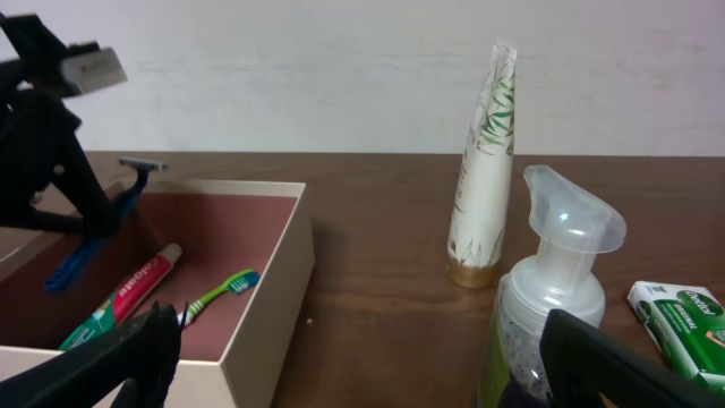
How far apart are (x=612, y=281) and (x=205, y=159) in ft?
1.913

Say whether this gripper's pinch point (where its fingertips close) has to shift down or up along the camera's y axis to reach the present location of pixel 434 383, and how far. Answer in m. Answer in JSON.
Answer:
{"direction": "down", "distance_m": 0.095}

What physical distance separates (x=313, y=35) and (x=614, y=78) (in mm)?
435

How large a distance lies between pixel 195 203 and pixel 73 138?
137 mm

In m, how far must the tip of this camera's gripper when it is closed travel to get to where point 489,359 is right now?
0.142

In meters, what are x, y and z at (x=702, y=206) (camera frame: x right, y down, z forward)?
(0.423, 0.005, 0.448)

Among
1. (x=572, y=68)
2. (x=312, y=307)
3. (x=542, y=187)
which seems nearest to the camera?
(x=542, y=187)

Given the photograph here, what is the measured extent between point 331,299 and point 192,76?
0.444m

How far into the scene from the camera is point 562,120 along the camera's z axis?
1.828 feet

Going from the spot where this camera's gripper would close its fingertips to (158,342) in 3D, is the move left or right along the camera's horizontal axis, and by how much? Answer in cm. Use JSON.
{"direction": "left", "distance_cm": 4.7}

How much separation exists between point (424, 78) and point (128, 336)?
532 millimetres

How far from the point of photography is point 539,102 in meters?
0.546

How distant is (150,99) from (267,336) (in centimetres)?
53.1

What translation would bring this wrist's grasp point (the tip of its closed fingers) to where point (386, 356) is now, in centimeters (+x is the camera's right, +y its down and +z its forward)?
(2.2, 8.4, 18.7)

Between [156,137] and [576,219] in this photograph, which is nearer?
[576,219]

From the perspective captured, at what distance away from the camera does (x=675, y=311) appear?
27.3 centimetres

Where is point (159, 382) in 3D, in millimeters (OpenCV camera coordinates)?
(-47, 43, 86)

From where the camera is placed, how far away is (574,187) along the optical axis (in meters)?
0.166

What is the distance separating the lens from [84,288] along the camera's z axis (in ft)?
1.027

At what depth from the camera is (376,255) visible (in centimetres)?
38.7

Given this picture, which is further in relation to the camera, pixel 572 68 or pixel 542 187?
pixel 572 68

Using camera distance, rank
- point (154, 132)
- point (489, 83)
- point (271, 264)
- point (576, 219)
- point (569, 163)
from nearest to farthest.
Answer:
point (576, 219), point (271, 264), point (489, 83), point (569, 163), point (154, 132)

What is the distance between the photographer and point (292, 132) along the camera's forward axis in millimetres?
608

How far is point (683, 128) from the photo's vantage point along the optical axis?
0.545 m

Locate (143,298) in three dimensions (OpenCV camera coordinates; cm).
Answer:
(-19.5, 8.7, 33.0)

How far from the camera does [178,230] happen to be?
37.5 cm

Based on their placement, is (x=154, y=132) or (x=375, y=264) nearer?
(x=375, y=264)
